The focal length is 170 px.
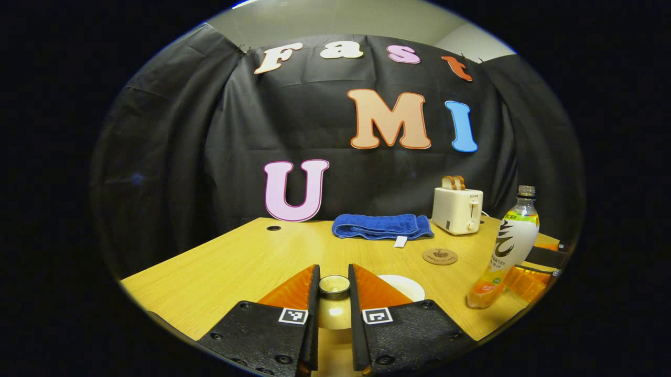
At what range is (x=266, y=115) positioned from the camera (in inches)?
27.25

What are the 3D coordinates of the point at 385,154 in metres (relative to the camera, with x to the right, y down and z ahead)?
(0.204, -0.178, 0.642)

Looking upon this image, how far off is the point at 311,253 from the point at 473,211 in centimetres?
49.7

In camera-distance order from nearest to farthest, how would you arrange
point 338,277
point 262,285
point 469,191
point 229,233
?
point 338,277 → point 262,285 → point 469,191 → point 229,233

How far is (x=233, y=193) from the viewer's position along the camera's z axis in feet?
2.209

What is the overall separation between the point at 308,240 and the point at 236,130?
678 mm

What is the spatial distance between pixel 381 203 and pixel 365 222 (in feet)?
0.517

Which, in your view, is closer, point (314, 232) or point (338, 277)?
point (338, 277)

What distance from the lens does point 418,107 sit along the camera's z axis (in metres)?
0.585

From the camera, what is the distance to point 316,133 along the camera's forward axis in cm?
67.8

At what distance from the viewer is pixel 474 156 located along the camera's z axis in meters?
0.556

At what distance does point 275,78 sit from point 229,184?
0.667 metres

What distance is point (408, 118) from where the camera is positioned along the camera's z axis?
0.600m

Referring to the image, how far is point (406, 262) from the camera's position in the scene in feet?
1.076

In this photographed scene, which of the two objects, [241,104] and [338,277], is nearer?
[338,277]

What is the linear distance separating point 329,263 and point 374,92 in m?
0.749

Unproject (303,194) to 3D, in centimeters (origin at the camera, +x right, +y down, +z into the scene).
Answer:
(-13.6, 0.9, 72.7)

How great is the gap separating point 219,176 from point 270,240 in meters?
0.434

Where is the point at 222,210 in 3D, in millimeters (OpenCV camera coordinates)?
(-513, 91, 641)

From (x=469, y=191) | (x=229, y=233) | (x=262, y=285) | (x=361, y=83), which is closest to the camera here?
(x=262, y=285)

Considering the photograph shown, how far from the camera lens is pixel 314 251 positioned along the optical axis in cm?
40.7

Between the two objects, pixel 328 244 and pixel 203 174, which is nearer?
pixel 328 244

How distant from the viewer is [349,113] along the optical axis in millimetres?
634
